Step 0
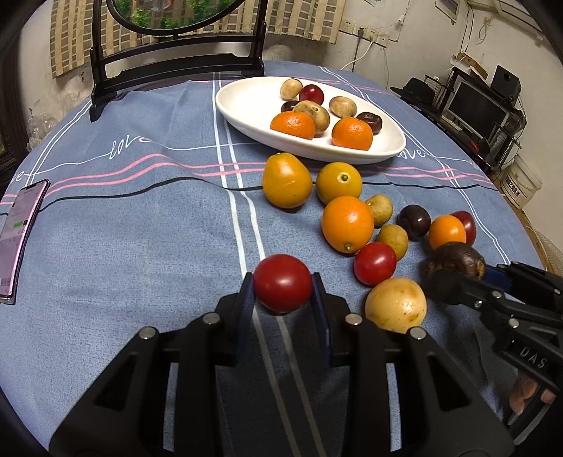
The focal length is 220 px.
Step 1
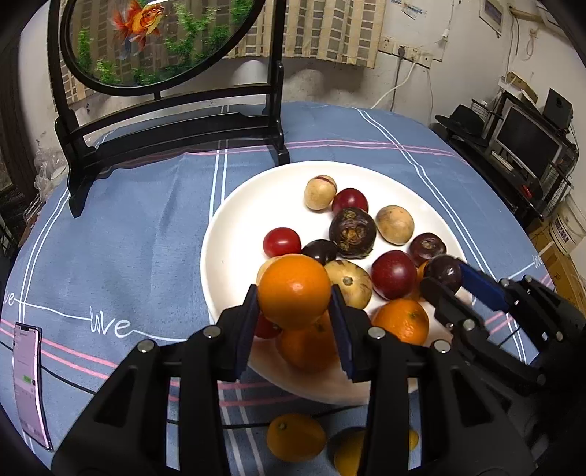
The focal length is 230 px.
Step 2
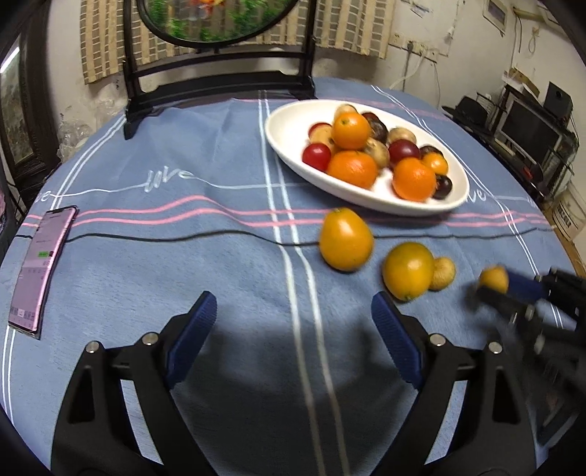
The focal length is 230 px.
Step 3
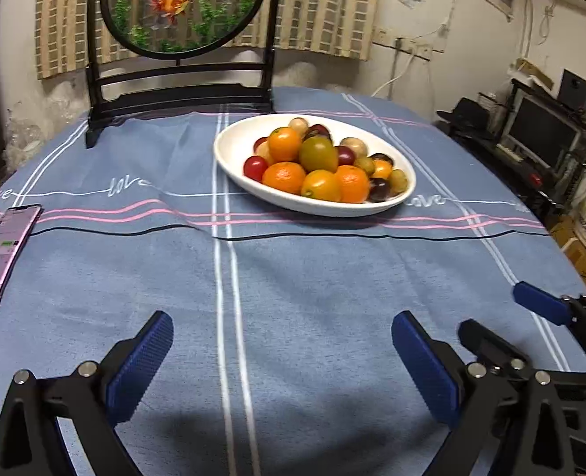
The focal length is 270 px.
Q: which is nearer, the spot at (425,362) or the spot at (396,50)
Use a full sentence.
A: The spot at (425,362) and the spot at (396,50) differ in depth, and the closer of them is the spot at (425,362).
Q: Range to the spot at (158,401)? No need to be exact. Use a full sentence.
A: In camera coordinates, the spot at (158,401) has a depth of 13 cm.
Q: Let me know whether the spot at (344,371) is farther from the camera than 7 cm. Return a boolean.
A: true
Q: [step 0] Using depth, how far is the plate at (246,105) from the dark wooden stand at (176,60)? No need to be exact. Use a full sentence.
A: The plate at (246,105) and the dark wooden stand at (176,60) are 23 cm apart.
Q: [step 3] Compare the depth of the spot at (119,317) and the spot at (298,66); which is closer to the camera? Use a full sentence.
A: Looking at the spot at (119,317) and the spot at (298,66), the camera sits closer to the spot at (119,317).
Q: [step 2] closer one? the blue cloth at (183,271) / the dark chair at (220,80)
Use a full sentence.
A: For the blue cloth at (183,271) versus the dark chair at (220,80), closer to the camera is the blue cloth.
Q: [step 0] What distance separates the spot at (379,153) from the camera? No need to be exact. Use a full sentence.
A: The camera is separated from the spot at (379,153) by 18 cm.
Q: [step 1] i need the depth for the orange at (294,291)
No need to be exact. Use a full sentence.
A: Relative to the camera, the orange at (294,291) sits at a depth of 10 cm.
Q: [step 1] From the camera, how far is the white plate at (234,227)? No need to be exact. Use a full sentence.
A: The white plate at (234,227) has a depth from the camera of 20 cm.
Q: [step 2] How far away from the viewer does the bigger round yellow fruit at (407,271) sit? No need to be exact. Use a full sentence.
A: The range from the camera to the bigger round yellow fruit at (407,271) is 13 cm.
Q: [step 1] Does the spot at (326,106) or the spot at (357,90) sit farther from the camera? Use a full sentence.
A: Between the spot at (326,106) and the spot at (357,90), the greater distance from the camera belongs to the spot at (357,90).
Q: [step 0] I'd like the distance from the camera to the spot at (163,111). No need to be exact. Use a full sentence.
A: The estimated depth of the spot at (163,111) from the camera is 25 cm.
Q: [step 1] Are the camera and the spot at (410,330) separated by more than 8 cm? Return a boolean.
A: true
